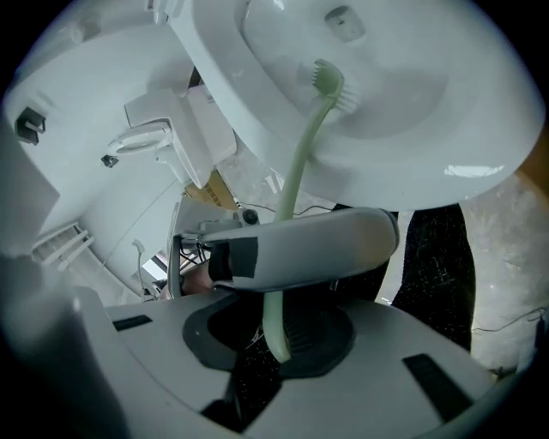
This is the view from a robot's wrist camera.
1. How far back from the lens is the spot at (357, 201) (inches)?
Estimated at 4.2 in.
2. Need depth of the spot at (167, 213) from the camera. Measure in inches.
88.9 in or so.
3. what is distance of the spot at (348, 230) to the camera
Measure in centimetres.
About 4.6 cm from the camera.
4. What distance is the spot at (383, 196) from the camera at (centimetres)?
I'd say 8.6 cm.
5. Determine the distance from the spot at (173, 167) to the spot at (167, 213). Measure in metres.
Looks like 1.111 m.
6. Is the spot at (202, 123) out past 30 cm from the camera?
yes
